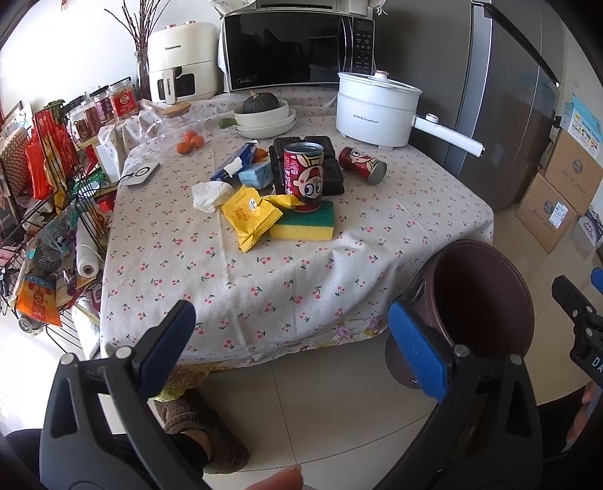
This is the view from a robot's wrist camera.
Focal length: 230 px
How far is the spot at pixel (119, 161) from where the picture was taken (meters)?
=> 0.57 metres
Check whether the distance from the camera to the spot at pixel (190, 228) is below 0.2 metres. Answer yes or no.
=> No
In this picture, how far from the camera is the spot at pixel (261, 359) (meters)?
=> 0.36 metres
